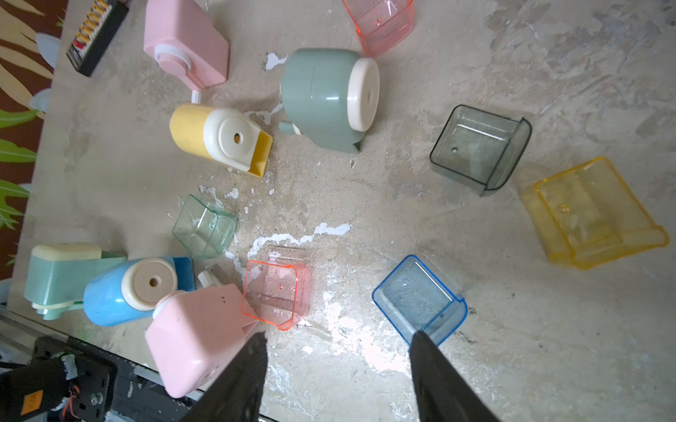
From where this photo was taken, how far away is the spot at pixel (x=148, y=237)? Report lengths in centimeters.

Approx. 34.1 cm.

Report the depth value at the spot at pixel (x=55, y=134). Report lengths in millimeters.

Approx. 467 mm.

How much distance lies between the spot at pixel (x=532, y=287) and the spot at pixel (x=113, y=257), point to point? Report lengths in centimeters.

Approx. 49.0 cm.

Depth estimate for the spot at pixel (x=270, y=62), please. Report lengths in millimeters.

Approx. 301 mm.

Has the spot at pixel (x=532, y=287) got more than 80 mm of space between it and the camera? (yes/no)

Yes.

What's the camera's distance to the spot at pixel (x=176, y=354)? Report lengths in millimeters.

Approx. 195 mm.

